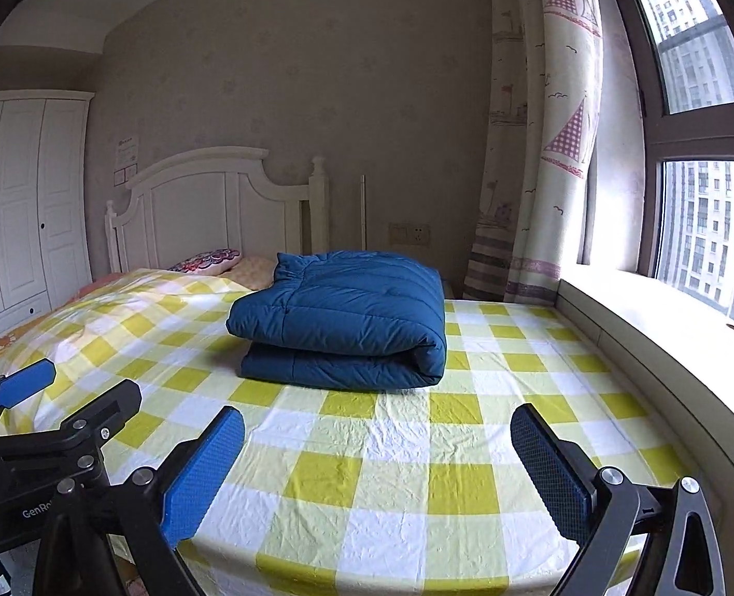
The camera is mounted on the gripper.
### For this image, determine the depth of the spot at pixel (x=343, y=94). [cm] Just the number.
121.5

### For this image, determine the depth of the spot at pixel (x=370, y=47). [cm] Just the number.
111.7

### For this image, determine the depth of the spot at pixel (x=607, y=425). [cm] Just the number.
26.2

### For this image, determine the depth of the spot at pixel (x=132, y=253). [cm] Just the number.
159.6

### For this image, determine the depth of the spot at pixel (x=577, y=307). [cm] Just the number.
54.0

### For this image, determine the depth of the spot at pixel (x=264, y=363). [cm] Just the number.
37.5

